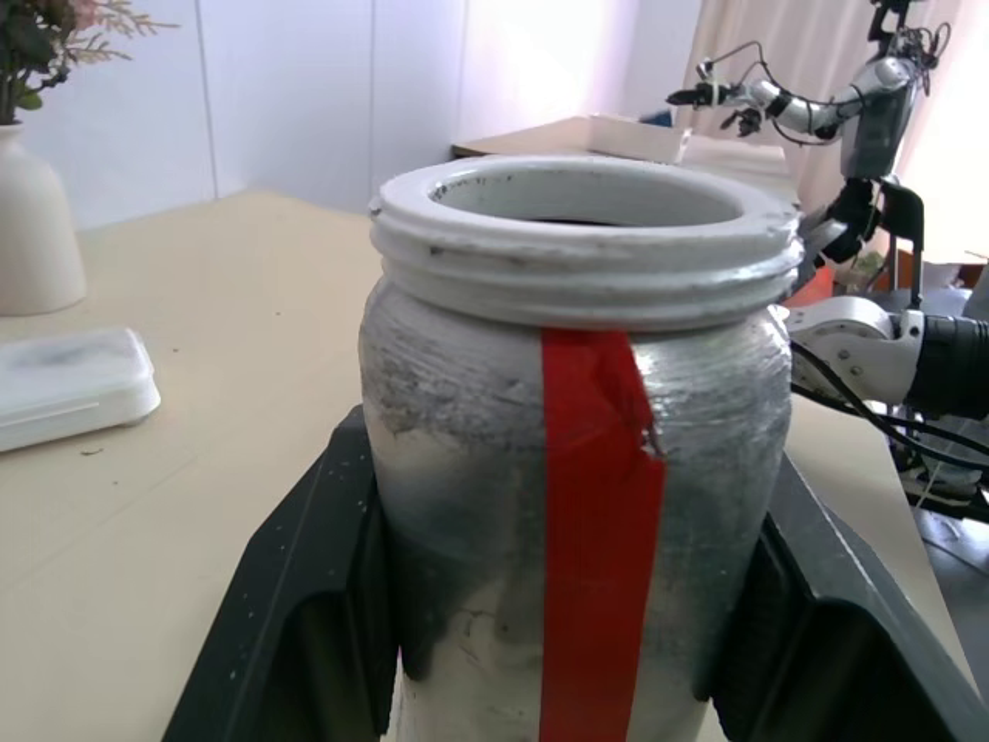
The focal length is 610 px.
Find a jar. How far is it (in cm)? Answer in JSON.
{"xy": [510, 251], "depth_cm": 5.3}
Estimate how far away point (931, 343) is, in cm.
32.7
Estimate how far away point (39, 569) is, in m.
0.27
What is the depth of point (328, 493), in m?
0.07
